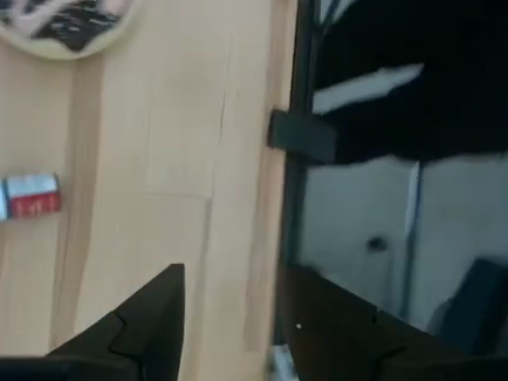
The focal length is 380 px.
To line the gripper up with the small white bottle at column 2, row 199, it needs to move 10 cm left.
